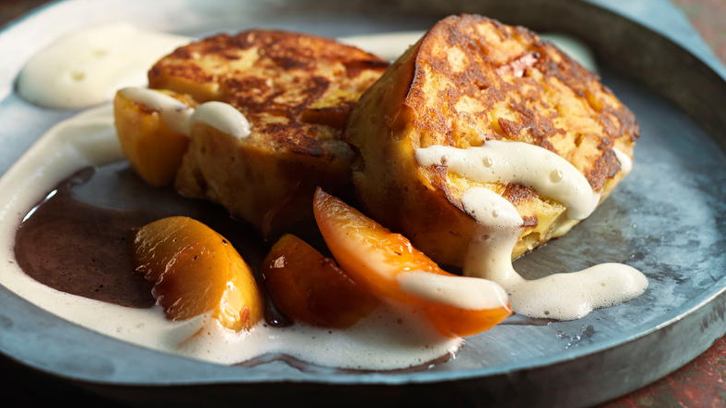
the fried brioche dumpling at [476, 112] width (metres): 0.073
length estimate for the peach slice at [406, 272] (metres): 0.056
